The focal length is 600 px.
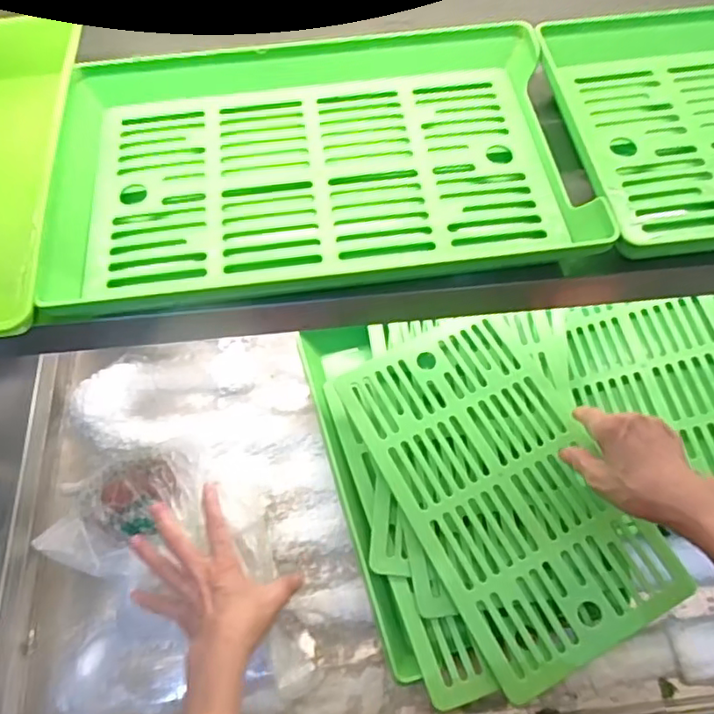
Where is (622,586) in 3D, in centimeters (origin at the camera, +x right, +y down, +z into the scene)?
(22.2, 19.2, 50.5)

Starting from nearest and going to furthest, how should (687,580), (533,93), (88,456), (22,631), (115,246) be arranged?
1. (115,246)
2. (533,93)
3. (687,580)
4. (22,631)
5. (88,456)

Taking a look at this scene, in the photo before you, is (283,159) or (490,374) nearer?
(283,159)

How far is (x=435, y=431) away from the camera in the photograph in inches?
22.12

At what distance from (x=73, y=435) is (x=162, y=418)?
99 millimetres

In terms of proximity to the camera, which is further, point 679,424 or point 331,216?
point 679,424

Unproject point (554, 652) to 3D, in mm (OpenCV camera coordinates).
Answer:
(158, 236, 481)

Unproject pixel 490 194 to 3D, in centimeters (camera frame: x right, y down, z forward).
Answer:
(9.2, -11.2, 41.6)

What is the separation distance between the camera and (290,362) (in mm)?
710

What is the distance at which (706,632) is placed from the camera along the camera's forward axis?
0.57 metres

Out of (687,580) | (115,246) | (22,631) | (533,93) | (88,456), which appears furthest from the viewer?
(88,456)

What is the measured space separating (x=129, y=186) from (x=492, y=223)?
0.823ft

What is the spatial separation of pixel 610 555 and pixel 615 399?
187mm

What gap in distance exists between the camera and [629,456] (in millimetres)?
437

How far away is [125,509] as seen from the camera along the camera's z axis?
0.59m

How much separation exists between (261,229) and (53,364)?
39.0 cm

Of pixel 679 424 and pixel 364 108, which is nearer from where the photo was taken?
pixel 364 108

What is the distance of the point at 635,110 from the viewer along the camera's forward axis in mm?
448

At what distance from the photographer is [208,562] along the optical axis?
0.51m

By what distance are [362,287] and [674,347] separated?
41.4 cm

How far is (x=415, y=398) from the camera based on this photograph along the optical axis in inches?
22.72

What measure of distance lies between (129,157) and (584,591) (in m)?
0.49

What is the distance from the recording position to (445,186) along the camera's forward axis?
0.42 meters
